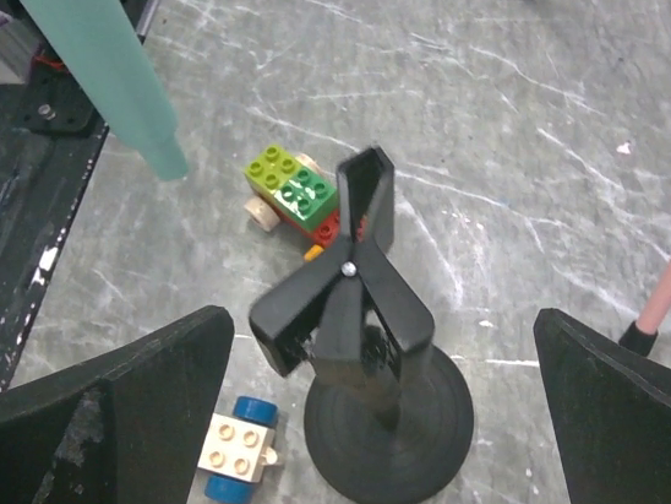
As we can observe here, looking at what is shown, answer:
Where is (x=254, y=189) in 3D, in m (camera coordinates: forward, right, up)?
(0.406, -0.059, 0.046)

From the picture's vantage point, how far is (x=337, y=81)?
46.9 centimetres

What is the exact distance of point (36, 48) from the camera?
1.731ft

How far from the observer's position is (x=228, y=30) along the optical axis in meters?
0.51

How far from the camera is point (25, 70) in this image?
1.713 ft

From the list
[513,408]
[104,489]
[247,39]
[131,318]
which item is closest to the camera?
[104,489]

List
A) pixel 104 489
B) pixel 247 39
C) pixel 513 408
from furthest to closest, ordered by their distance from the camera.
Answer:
pixel 247 39 → pixel 513 408 → pixel 104 489

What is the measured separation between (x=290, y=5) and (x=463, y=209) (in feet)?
0.89

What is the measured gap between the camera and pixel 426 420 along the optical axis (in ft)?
1.10

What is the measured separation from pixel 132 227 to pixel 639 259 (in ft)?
1.27

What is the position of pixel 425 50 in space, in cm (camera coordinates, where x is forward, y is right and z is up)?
(47.0, 8.1, 18.0)

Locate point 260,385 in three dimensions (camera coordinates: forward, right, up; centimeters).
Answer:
(37.1, -5.0, -9.1)

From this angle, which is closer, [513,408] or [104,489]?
[104,489]

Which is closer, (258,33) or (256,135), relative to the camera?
(256,135)

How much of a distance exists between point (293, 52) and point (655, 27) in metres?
0.33

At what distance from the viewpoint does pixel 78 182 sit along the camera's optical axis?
1.526 feet

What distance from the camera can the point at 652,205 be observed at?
0.38m

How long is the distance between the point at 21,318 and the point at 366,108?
1.021 ft

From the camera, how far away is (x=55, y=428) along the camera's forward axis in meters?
0.08

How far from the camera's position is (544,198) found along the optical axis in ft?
1.29

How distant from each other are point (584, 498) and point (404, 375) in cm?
5.7

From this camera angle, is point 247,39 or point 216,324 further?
point 247,39

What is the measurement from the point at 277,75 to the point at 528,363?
1.065ft
